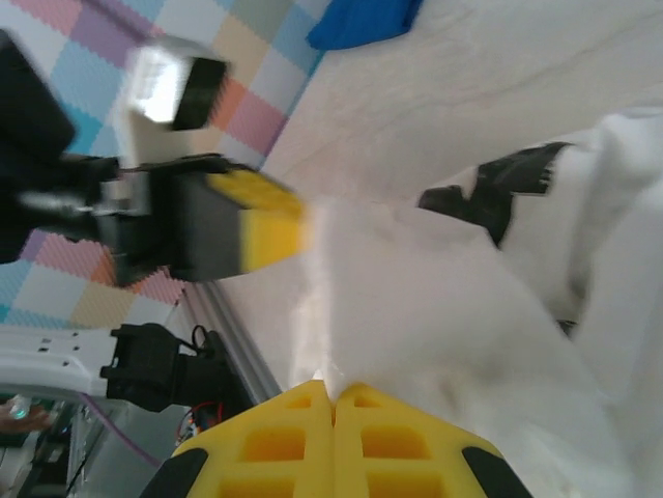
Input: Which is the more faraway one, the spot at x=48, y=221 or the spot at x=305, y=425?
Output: Of the spot at x=48, y=221 and the spot at x=305, y=425, the one farther from the camera is the spot at x=48, y=221.
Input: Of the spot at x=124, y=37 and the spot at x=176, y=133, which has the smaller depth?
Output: When the spot at x=124, y=37 and the spot at x=176, y=133 are compared by distance to the camera, the closer is the spot at x=176, y=133.
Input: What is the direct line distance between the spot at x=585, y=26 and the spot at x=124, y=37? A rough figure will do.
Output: Going straight from the spot at x=585, y=26 to the spot at x=124, y=37 covers 24 inches.
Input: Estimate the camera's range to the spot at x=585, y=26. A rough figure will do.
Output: The range from the camera to the spot at x=585, y=26 is 13 inches.
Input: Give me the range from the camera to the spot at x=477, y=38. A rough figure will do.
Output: Seen from the camera, the spot at x=477, y=38 lies at a depth of 16 inches.
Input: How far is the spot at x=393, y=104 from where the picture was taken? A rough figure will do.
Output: The spot at x=393, y=104 sits 19 inches from the camera.
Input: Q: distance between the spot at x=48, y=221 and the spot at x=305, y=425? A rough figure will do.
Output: The segment joining the spot at x=48, y=221 and the spot at x=305, y=425 has a length of 10 inches.
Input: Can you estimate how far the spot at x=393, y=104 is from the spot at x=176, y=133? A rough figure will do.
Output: Between the spot at x=176, y=133 and the spot at x=393, y=104, the distance is 13 inches.
